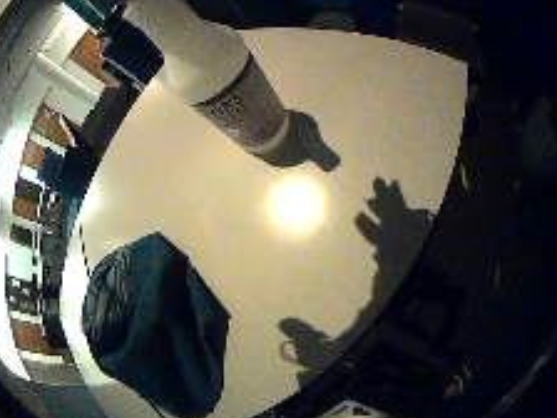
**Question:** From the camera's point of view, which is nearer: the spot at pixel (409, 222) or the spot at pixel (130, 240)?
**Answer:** It's the spot at pixel (409, 222).

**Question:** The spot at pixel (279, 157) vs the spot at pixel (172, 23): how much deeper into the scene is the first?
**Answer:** Approximately 0.156m.

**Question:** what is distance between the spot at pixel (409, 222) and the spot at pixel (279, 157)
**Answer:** About 0.163m, straight-line.

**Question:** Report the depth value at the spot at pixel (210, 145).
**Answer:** It's about 0.283m away.

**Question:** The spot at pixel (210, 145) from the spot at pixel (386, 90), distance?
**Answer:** Around 0.275m.

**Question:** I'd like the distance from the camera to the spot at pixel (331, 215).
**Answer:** Close to 0.196m.

